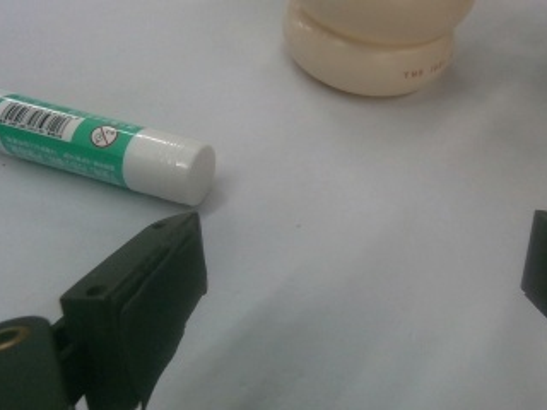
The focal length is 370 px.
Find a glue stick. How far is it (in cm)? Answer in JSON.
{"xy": [86, 144], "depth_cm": 13.7}
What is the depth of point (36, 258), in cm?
13.1
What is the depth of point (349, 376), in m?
0.120
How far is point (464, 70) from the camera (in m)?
0.239
